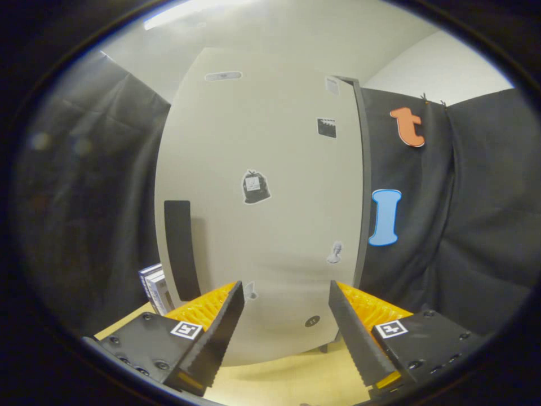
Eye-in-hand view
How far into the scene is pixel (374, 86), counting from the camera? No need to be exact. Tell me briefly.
1412 mm or so.
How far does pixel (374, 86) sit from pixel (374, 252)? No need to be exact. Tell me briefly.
It comes to 2009 mm.
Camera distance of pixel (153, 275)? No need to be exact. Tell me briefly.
533 mm, roughly.
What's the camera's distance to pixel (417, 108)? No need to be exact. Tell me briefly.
Its depth is about 628 mm.
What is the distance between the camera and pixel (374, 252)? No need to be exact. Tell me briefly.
It's about 770 mm away.
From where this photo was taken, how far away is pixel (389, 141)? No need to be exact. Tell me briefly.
Somewhere near 706 mm.
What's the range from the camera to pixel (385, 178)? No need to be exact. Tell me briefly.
731 mm from the camera.
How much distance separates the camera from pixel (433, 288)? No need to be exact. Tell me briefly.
633 mm or so.
